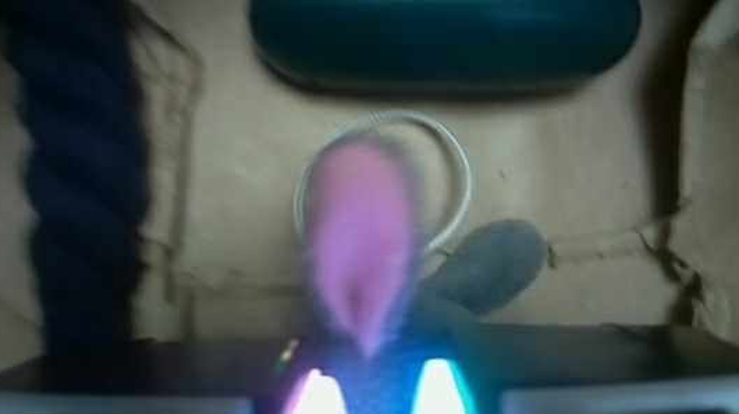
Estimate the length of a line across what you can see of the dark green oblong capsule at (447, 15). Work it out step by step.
Physical size ≈ 6.9 cm
Edges: (248, 15), (640, 15)
Apparent size = 640 - 248 = 392 px
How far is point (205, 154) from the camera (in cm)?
8.5
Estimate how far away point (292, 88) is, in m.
0.088
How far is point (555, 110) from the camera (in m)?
0.097
